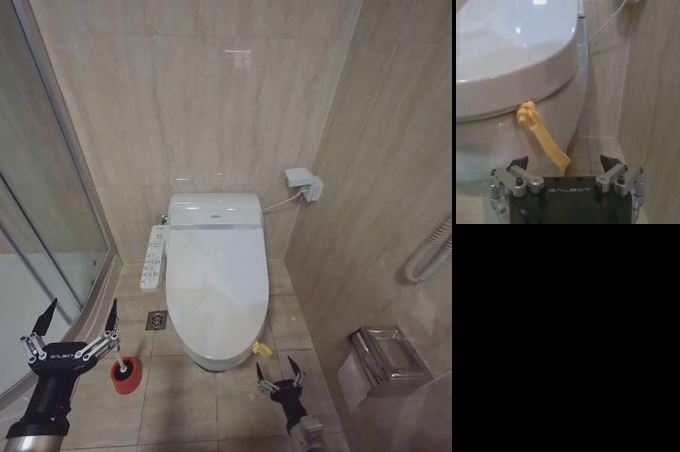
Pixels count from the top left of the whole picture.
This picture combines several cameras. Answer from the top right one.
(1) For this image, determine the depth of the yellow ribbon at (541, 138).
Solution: Around 22.4 cm.
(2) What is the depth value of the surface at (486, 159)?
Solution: Around 20.7 cm.
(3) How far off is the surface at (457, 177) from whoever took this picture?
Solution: Around 20.7 cm.
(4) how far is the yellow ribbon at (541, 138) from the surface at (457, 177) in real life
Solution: Around 12.8 cm.
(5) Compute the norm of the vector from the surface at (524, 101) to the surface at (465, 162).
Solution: Around 10.5 cm.
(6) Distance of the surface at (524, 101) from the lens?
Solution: Around 21.9 cm.
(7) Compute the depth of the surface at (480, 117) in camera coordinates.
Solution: Around 19.1 cm.
